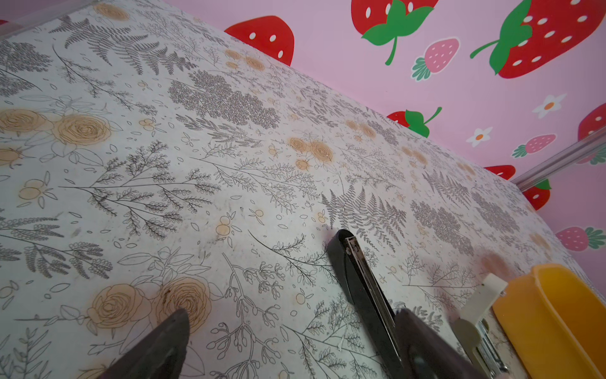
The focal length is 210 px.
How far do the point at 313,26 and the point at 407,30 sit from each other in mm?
201

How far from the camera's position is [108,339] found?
13.3 centimetres

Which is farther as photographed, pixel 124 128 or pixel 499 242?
pixel 499 242

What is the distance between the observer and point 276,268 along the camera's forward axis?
0.668ft

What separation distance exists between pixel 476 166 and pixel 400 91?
329mm

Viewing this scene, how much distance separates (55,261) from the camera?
14.2 centimetres

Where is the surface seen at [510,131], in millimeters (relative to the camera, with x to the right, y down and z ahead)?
(619, -180, 604)

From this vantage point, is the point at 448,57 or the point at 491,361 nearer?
the point at 491,361

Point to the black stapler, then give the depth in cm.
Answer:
[357,279], 20.3 cm

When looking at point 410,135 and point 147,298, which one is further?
point 410,135

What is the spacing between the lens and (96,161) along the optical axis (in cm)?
19.0

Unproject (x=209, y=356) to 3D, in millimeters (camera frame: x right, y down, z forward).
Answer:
(-59, 104, 148)

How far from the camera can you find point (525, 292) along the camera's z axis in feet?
0.869

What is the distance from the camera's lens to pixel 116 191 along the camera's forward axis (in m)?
0.182

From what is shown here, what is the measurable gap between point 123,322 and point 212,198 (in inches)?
4.39

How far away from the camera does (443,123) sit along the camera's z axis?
0.593m

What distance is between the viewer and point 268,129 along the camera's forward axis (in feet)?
1.035

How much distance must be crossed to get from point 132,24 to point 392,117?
0.583 m
